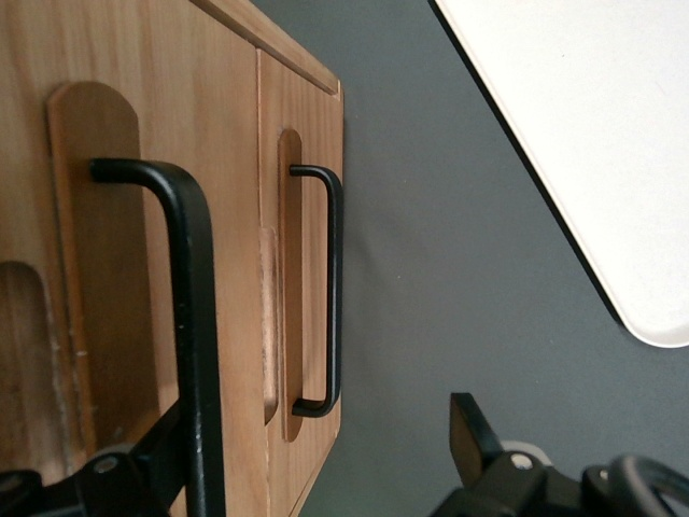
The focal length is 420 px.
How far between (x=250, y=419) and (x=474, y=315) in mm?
226

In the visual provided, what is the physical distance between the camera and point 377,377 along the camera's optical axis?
0.41 m

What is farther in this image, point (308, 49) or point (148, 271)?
point (308, 49)

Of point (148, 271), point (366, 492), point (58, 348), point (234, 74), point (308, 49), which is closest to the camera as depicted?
point (58, 348)

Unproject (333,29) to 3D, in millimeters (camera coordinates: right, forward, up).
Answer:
(-14, 362, 202)

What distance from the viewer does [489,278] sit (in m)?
0.37

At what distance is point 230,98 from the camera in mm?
193

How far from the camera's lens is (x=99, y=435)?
125 mm

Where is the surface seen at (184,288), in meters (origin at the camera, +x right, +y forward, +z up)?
(-0.046, 0.116, -0.008)

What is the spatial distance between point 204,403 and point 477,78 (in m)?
0.32

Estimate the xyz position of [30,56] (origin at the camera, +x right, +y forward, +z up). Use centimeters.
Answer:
(-8.0, 10.3, 5.1)

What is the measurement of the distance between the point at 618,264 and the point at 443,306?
147 millimetres

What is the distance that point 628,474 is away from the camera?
87 mm

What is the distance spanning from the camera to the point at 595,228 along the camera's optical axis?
1.101 feet

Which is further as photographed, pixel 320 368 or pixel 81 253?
pixel 320 368

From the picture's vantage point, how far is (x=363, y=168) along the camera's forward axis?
37.9cm

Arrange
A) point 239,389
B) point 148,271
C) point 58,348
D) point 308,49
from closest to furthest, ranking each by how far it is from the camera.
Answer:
point 58,348 → point 148,271 → point 239,389 → point 308,49

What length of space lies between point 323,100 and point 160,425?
26.3cm

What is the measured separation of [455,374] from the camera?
0.39 meters

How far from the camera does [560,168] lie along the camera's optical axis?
335 mm

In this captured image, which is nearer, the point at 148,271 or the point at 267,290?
the point at 148,271

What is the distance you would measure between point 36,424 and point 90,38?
110mm

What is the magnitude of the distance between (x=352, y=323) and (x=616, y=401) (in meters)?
0.24
